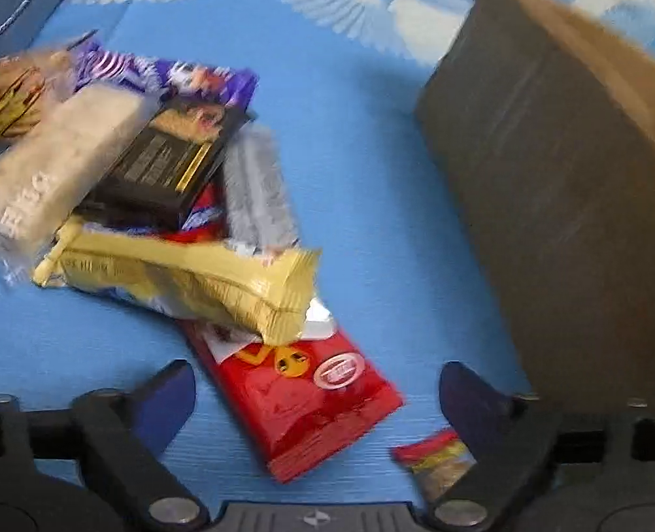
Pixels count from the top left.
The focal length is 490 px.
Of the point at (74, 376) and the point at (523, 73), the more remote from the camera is the point at (523, 73).
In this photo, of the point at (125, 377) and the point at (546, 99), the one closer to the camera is the point at (125, 377).
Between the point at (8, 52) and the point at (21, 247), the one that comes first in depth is the point at (21, 247).
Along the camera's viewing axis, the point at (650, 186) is 6.6 in out.
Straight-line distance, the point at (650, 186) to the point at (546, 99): 3.4 in.
